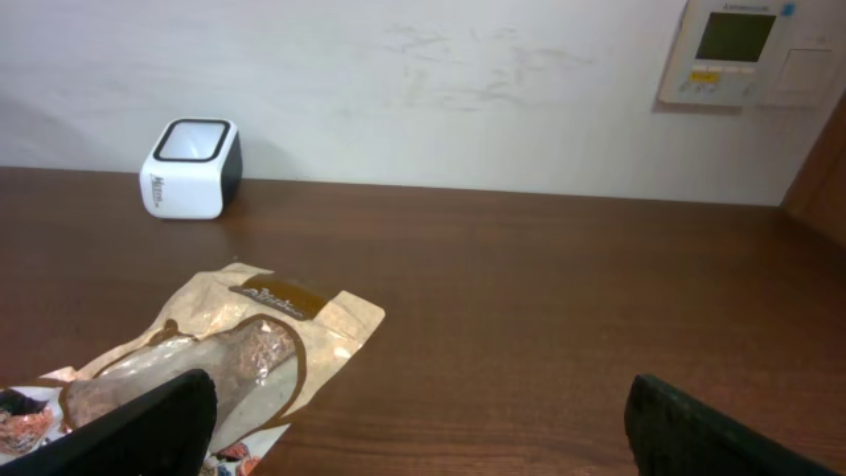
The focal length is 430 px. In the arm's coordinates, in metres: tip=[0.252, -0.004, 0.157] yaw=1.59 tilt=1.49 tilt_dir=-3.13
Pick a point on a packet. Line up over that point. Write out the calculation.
Packet: pixel (247, 325)
Where the gripper would land: below the image
Error right in the image ~ -0.117 m
Error up in the image ~ 0.170 m
Image right, in the arm's axes = (cos(yaw), sin(yaw)) = (cos(1.59), sin(1.59)) = (-0.019, 1.000)
Image up, in the arm's axes = (-sin(yaw), cos(yaw)) = (-1.000, -0.019)
Move = error right * image right + error up * image up = -0.117 * (-0.019, 1.000) + 0.170 * (-1.000, -0.019) = (-0.168, -0.120) m
Goal = tip + move = (0.252, -0.004) + (-0.168, -0.120) = (0.084, -0.124) m
Length of the move = sqrt((-0.168)**2 + (-0.120)**2) = 0.206 m
Lined up already (within 0.02 m)? 0.206 >= 0.02, so no
